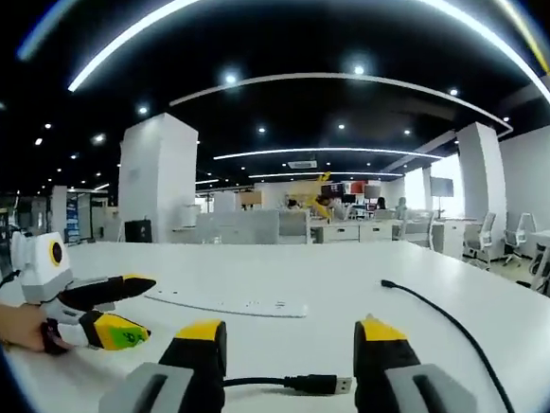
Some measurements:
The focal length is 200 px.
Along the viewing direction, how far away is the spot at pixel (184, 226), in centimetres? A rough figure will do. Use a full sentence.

The estimated depth of the spot at pixel (184, 226) from the camera is 257 cm.

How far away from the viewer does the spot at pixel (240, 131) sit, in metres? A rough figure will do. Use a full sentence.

The distance from the camera to the spot at pixel (240, 131) is 4.36 m.

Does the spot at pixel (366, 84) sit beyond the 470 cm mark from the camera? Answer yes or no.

No

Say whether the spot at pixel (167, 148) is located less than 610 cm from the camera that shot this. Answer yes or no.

Yes

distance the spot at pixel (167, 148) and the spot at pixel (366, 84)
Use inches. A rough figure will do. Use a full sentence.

Measured point to point, the spot at pixel (167, 148) and the spot at pixel (366, 84) are 127 in apart.

